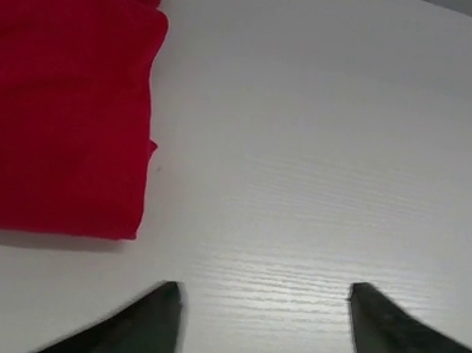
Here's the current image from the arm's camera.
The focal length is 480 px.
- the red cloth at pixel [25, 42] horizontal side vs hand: left
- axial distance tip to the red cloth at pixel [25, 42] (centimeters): 13.6
